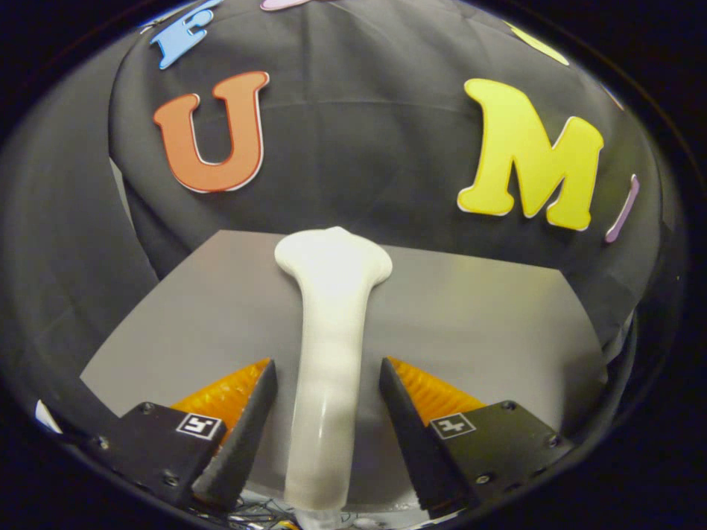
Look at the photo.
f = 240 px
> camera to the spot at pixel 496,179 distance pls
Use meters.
about 0.337 m
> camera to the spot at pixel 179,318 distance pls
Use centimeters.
about 14.6 cm
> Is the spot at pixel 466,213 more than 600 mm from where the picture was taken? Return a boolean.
false
